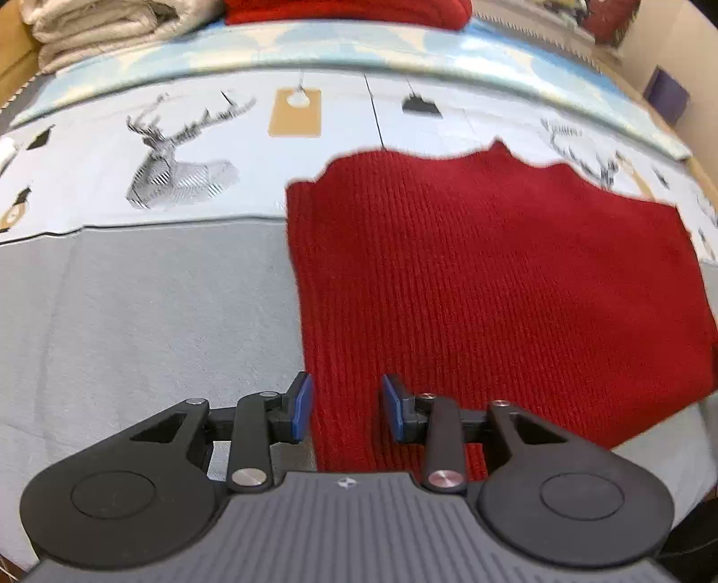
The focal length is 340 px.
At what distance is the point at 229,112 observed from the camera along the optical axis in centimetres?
33.6

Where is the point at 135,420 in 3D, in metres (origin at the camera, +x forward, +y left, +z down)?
(0.178, 0.141, 0.079)

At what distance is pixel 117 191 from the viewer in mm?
266

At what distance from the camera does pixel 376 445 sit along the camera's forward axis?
0.15 metres

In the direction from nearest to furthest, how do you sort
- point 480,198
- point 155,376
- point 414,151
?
point 155,376 → point 480,198 → point 414,151

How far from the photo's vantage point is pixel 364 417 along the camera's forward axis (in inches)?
6.20

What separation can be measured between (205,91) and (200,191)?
0.22 m

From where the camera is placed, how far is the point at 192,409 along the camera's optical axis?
8.9 cm

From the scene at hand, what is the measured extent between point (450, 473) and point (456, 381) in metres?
0.11

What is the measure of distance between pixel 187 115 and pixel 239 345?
31.2 centimetres

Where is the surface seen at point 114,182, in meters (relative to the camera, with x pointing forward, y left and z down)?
(0.271, 0.248, -0.125)

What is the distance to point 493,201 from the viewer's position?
0.813 ft

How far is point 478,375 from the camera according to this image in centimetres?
17.1

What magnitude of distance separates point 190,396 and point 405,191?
0.20 m

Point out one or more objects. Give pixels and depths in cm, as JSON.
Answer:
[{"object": "dark red knit sweater", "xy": [493, 287], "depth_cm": 20.4}]

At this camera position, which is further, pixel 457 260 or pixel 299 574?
pixel 457 260

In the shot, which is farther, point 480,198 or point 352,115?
point 352,115

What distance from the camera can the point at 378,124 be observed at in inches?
13.73
